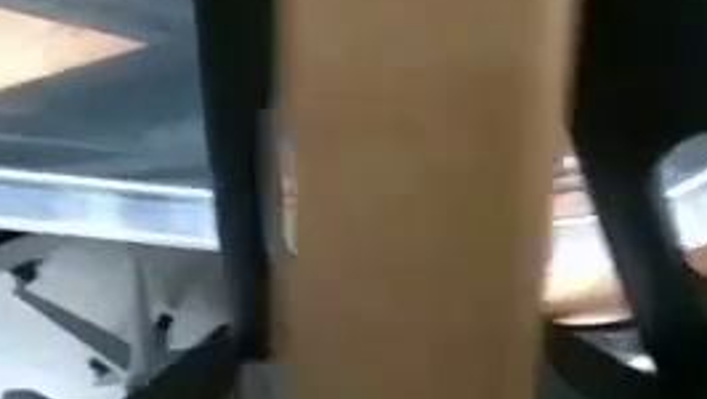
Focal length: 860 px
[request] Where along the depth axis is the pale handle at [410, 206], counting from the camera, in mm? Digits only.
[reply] 80
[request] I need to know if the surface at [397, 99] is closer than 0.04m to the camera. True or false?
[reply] False.
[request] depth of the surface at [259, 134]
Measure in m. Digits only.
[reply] 0.085
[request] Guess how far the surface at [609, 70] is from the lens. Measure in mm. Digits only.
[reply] 81
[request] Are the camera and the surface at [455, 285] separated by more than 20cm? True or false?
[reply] False.
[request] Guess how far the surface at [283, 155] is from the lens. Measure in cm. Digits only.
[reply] 8.2
